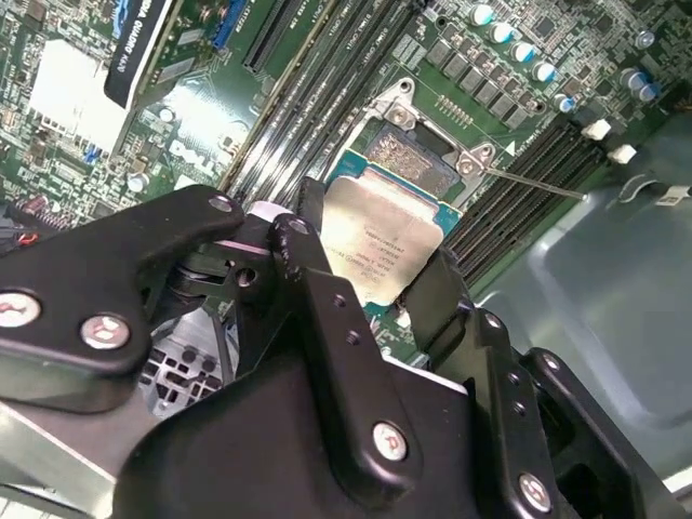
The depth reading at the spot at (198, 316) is 12.4 in.
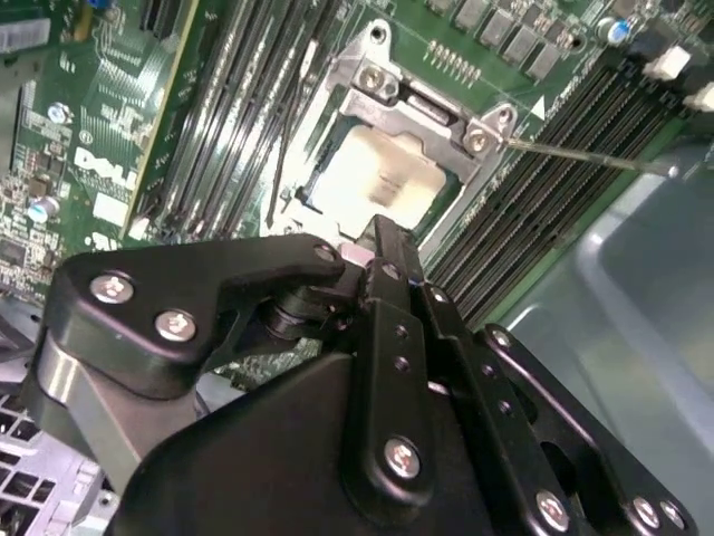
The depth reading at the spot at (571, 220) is 7.5 in.
